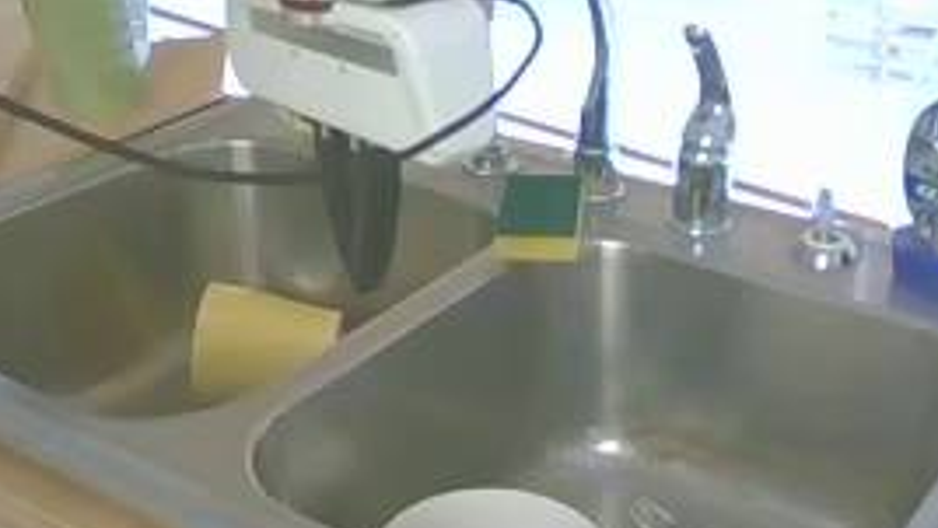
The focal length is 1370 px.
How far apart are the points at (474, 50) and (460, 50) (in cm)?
0.8
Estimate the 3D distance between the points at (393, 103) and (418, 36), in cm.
4.5
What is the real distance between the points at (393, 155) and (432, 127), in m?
0.092
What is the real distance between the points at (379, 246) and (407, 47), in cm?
15.6
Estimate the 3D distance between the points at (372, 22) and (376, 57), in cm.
3.1
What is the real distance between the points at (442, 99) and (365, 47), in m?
0.058
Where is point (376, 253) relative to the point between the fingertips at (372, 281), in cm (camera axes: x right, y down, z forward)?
0.4, -1.6, -1.7
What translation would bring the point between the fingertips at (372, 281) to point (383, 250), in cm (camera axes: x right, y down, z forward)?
0.8, -1.8, -1.5
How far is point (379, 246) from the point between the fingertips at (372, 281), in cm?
2.7
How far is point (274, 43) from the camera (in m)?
0.733
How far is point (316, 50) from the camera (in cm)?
70.0
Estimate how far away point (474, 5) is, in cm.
64.5
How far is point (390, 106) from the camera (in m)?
0.659
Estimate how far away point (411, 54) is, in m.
0.623
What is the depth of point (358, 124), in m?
0.687
